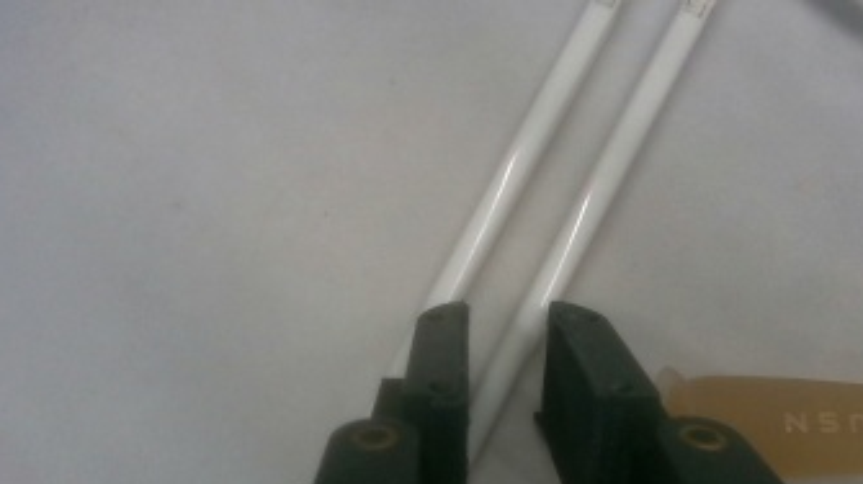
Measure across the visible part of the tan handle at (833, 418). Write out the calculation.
Real size ≈ 1.6 cm
Endpoints: (830, 474), (835, 382)
Size in pixels = √((835 - 830)² + (474 - 382)²) = 92 px
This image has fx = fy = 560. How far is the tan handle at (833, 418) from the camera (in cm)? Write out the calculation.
Distance from the camera = focal length × real size / size in pixels = 560 × 1.6 / 92 = 9.7 cm
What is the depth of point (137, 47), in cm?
13.8
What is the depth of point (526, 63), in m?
0.129
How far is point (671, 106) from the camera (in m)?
0.124
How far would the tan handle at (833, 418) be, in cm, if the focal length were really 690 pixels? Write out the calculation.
Distance from the camera = focal length × real size / size in pixels = 690 × 1.6 / 92 = 12.0 cm
